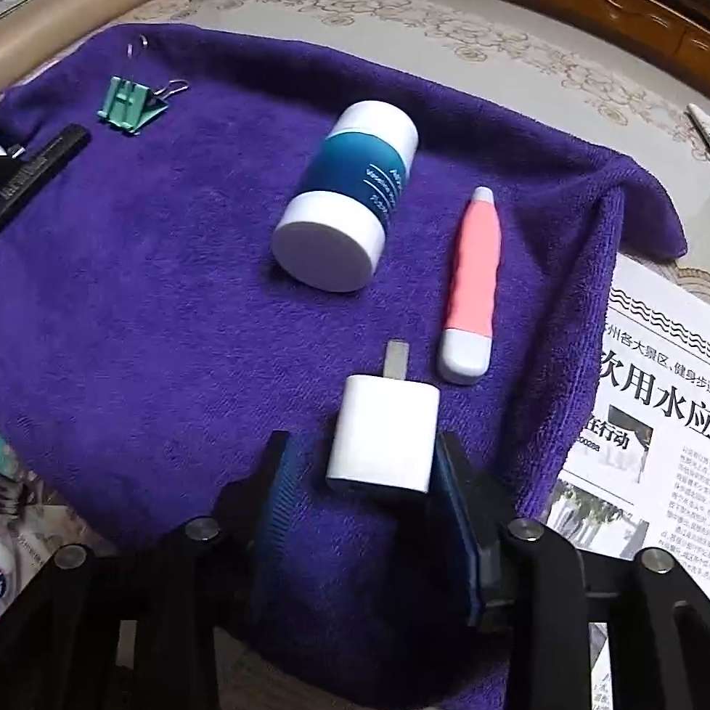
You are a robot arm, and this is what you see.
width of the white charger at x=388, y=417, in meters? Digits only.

0.025

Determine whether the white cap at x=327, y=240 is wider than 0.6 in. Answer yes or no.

yes

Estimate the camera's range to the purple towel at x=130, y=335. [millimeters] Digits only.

146

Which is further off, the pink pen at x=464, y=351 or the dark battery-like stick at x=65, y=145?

dark battery-like stick

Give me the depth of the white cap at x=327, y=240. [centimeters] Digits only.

13.5

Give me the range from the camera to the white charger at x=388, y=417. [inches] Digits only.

4.3

